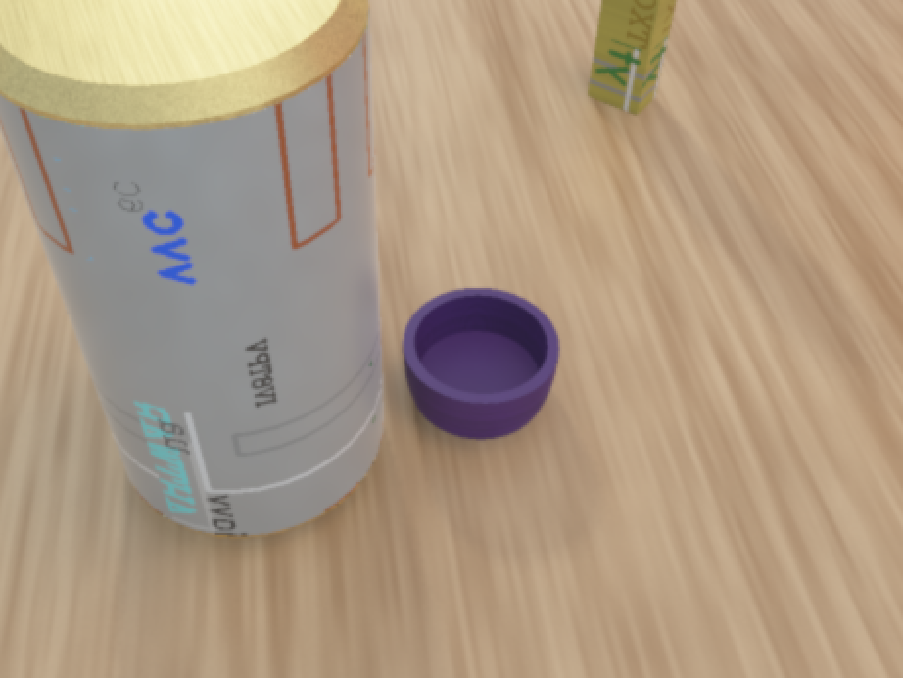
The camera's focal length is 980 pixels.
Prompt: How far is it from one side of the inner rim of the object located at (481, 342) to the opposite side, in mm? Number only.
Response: 34

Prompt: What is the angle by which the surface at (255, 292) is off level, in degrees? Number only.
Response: 90

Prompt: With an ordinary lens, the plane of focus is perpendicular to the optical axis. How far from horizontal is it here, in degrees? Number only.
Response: 43

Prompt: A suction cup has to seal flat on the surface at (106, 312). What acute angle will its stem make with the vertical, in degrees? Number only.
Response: 90

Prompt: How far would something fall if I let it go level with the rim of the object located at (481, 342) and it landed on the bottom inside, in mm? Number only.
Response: 13

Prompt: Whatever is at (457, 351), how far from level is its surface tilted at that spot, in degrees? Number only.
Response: 0

